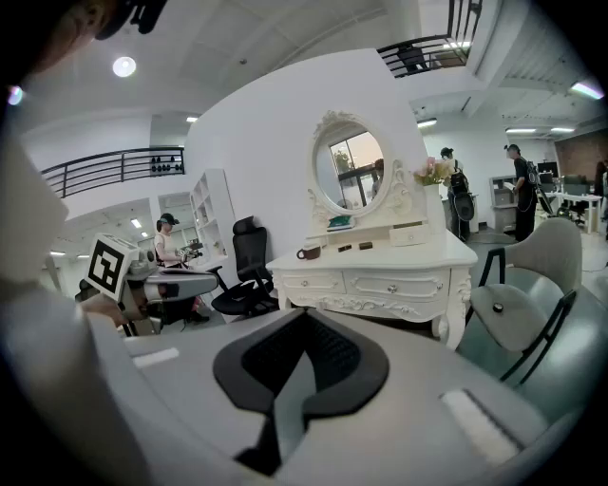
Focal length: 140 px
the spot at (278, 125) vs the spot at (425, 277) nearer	spot at (425, 277)
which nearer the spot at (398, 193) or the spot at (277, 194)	spot at (398, 193)
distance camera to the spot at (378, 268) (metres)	0.474
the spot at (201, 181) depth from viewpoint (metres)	1.608
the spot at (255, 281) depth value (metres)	1.480
